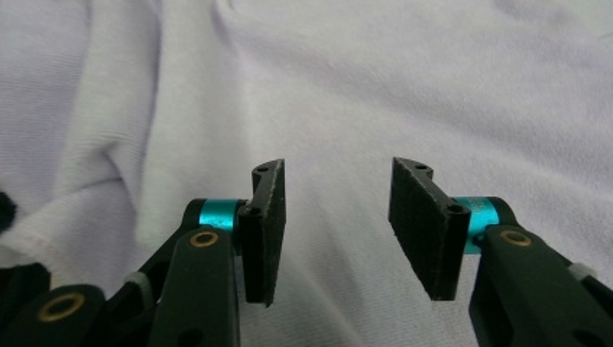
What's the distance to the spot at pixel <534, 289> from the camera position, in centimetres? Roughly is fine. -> About 6 centimetres from the camera.
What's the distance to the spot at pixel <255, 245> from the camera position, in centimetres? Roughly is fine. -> About 7 centimetres from the camera.
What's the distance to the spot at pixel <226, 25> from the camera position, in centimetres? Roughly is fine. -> About 22 centimetres from the camera.
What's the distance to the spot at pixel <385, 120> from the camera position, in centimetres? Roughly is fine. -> About 20 centimetres from the camera.
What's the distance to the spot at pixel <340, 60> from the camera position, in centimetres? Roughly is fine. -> About 21 centimetres from the camera.
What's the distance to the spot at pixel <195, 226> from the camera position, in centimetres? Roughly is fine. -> About 8 centimetres from the camera.
